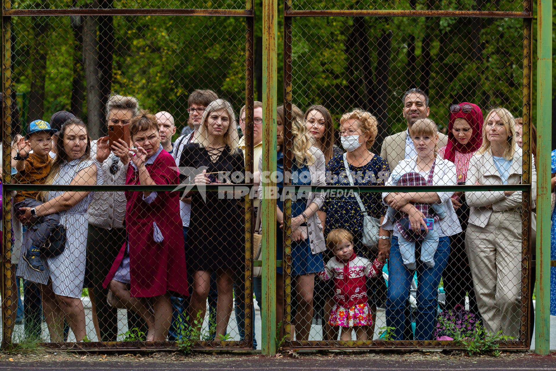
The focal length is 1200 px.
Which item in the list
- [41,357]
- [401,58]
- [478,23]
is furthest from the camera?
[401,58]

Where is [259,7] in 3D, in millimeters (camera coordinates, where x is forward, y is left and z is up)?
(25578, 403, 3768)

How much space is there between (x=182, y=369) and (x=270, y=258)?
39.5 inches

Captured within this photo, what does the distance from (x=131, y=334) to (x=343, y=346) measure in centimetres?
148

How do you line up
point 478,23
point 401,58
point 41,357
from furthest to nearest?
point 401,58, point 478,23, point 41,357

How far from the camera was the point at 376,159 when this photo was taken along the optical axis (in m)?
9.14

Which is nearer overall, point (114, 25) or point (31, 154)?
point (31, 154)

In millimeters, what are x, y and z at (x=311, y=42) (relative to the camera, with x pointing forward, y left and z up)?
(26250, -729, 3122)

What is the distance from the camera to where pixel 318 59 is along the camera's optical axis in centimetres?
2478

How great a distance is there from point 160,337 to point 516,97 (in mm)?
19413

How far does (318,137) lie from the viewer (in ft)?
31.1

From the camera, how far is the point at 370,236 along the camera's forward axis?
895 cm

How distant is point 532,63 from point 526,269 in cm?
143

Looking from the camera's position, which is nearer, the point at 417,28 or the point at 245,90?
the point at 245,90

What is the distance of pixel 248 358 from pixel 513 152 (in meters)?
2.45

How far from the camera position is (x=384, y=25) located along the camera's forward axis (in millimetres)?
23969

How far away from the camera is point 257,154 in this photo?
30.5 feet

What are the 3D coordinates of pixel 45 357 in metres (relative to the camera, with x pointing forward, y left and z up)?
(7.96, 1.54, -1.14)

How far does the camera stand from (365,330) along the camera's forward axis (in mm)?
8953

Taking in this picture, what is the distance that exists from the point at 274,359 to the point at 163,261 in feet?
3.61

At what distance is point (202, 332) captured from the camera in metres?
9.66

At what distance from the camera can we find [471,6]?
2473 centimetres

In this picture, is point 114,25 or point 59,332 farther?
point 114,25
